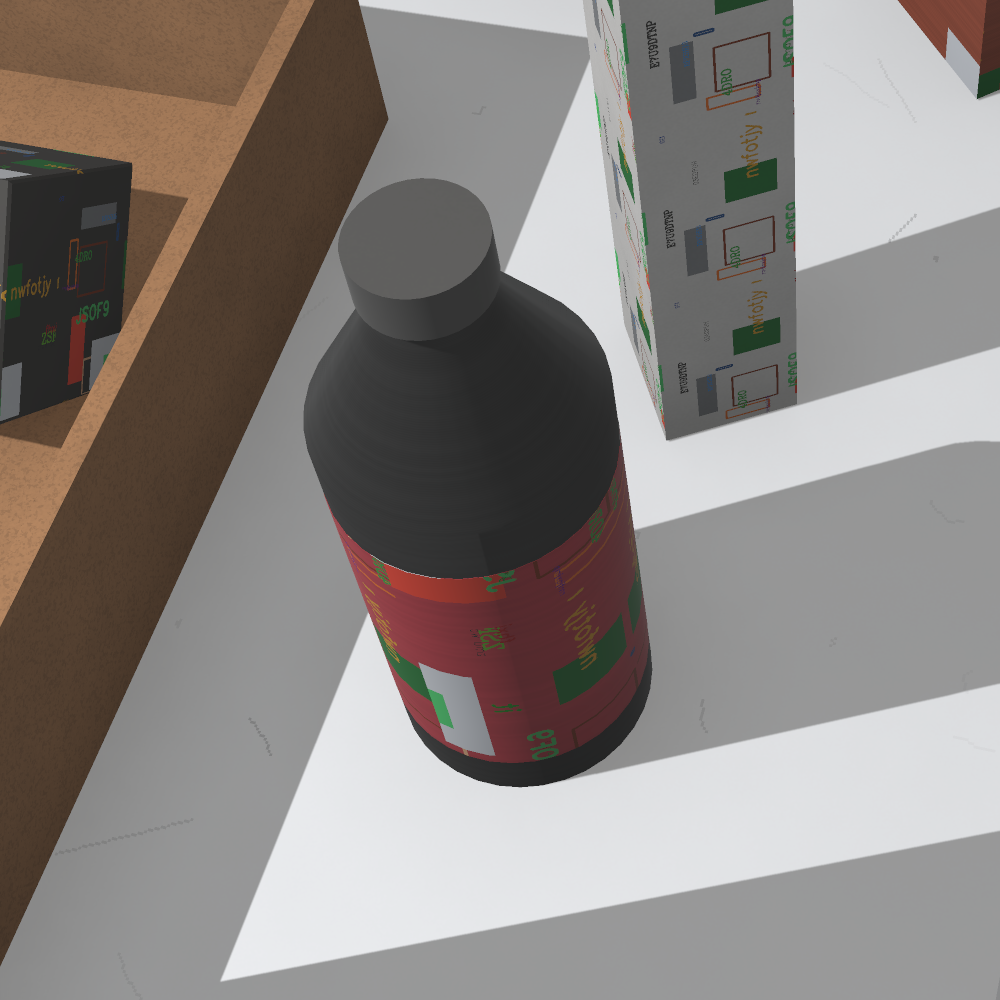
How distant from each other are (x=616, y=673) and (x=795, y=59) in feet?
0.806

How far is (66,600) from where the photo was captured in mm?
505

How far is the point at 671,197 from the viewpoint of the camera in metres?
0.484

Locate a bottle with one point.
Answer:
[480,494]

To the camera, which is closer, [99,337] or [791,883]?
[791,883]

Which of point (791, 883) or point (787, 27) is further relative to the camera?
point (791, 883)

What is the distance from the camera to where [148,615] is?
55.3 centimetres

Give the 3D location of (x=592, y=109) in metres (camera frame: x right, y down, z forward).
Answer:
(0.030, -0.125, 0.641)

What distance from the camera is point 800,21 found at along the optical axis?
0.650 meters

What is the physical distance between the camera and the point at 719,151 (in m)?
0.475

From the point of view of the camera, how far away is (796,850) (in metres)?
0.499

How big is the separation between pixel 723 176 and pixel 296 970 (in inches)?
8.74

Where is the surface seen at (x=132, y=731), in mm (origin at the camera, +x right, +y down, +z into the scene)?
(-99, 63, 542)

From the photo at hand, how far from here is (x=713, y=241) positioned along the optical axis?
1.645 ft

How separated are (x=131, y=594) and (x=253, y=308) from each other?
3.70 inches

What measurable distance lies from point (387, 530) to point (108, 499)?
0.125 meters

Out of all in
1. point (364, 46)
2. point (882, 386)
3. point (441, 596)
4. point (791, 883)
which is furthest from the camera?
point (364, 46)

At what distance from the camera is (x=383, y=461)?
409 millimetres
